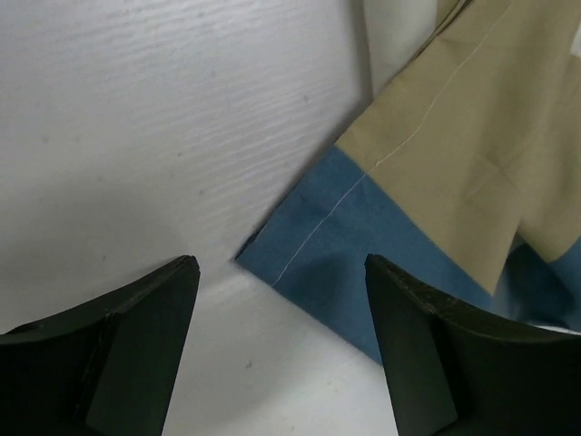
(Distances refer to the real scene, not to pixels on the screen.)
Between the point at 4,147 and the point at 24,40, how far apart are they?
1.26 inches

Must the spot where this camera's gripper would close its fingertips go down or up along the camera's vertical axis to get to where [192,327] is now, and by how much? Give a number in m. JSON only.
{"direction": "down", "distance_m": 0.029}

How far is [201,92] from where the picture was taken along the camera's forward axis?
12.9 cm

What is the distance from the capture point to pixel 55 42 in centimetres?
10.5

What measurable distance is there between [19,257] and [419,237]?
0.164m

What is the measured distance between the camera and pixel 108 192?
0.124 metres

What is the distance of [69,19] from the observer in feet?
0.343

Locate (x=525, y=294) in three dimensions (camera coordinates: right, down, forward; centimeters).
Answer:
(15.3, 4.7, 23.1)

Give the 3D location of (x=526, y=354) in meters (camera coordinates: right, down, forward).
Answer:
(0.032, 0.018, 0.048)

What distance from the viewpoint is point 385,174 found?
15.7 cm

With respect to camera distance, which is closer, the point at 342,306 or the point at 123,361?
the point at 123,361

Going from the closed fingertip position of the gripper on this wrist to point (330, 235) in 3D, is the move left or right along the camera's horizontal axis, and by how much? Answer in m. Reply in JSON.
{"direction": "right", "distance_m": 0.023}

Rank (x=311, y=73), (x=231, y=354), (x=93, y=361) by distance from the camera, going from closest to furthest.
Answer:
(x=93, y=361)
(x=311, y=73)
(x=231, y=354)

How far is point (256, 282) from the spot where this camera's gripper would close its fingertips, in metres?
0.019

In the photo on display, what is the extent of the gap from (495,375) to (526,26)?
16.1 cm

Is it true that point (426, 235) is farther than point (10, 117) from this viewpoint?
Yes

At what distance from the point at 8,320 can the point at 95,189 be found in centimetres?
5.6

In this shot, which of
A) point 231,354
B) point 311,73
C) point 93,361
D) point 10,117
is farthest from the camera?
point 231,354

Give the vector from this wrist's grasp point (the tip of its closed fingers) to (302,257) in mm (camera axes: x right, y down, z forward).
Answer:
(10, 0, 14)

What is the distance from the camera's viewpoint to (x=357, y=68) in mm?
151

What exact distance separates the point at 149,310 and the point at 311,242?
3.18 inches

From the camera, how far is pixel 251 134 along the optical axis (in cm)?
14.0

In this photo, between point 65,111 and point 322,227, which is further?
point 322,227

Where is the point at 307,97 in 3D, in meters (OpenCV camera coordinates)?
(0.006, -0.051, 0.145)

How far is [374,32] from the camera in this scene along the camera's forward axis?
14.9cm

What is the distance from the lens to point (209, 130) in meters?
0.133

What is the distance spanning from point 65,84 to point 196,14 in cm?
4.9
